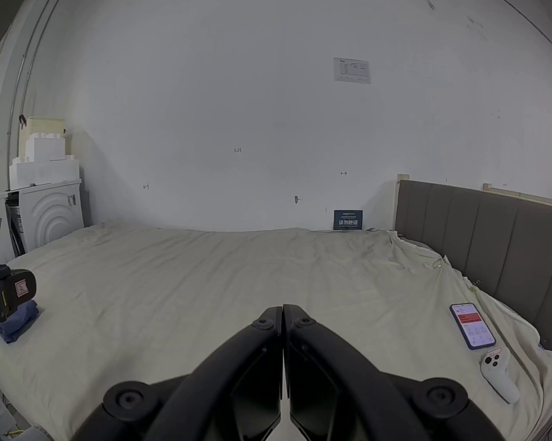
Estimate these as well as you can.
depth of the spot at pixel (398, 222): 107.4 centimeters
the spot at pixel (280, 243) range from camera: 101.2 centimeters
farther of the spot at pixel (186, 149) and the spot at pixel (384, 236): the spot at pixel (186, 149)
